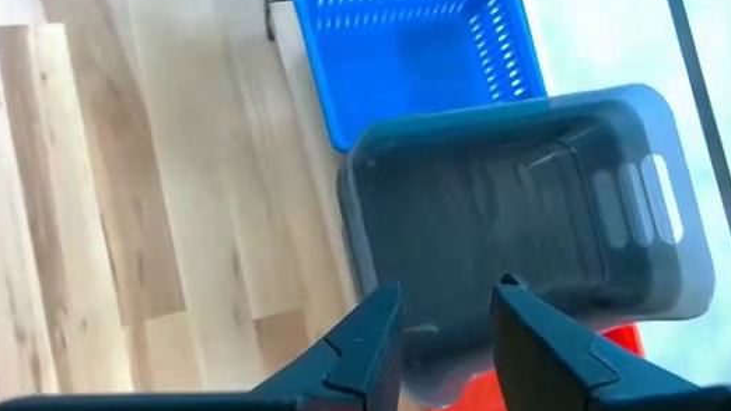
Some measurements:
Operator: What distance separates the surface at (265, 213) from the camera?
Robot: about 36.7 centimetres
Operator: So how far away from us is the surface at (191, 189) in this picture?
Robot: about 35.8 centimetres
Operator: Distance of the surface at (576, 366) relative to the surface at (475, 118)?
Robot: about 20.9 centimetres
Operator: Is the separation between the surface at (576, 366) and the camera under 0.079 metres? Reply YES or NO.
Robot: YES
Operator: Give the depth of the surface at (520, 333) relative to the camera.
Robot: about 8.1 centimetres
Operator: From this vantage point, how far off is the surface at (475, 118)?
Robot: about 25.5 centimetres
